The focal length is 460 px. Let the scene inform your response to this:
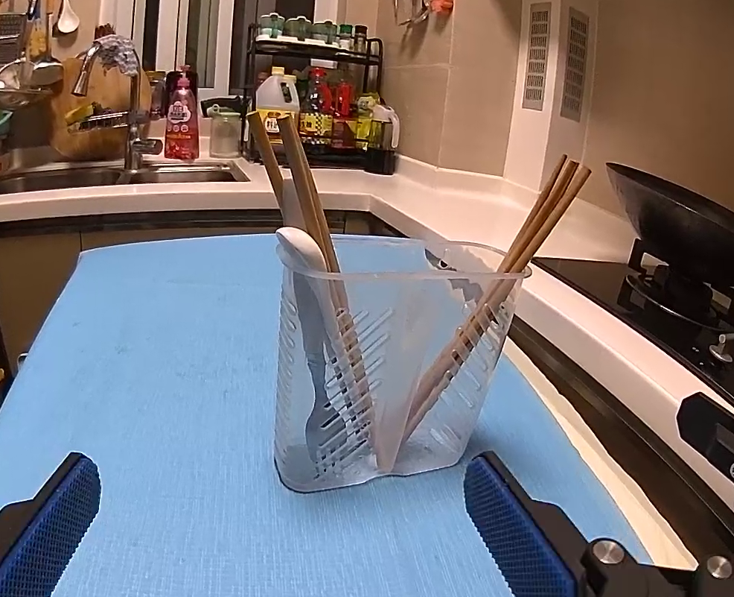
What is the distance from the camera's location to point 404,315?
25.0 cm

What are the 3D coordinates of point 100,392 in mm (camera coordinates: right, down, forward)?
(-216, 76, 324)

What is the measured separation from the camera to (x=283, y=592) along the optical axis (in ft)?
0.67

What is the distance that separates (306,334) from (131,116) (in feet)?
3.64

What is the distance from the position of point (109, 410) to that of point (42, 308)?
25.39 inches

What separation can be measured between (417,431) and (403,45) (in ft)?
3.94

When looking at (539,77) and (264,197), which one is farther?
(539,77)

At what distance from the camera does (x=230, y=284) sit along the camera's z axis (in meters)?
0.55

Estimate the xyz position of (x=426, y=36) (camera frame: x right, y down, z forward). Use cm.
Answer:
(18.5, -68.8, 107.2)

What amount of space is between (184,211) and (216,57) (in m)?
0.78

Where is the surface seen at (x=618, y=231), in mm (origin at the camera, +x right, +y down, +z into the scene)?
(610, -164, 974)

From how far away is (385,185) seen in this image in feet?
3.58

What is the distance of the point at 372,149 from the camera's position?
127.5 centimetres

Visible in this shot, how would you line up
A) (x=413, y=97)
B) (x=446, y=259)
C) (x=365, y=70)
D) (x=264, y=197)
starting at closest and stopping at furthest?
(x=446, y=259) < (x=264, y=197) < (x=413, y=97) < (x=365, y=70)

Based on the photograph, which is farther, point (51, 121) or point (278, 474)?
point (51, 121)

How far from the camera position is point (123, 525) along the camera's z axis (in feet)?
0.72

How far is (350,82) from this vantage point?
1.31 metres

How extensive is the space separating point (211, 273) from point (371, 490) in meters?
0.38

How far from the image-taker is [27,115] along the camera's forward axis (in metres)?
0.96

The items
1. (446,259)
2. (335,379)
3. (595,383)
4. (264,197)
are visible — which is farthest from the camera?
(264,197)

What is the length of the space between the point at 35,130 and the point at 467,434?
1364mm

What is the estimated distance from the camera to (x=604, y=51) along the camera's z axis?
0.95m

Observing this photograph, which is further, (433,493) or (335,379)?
(433,493)
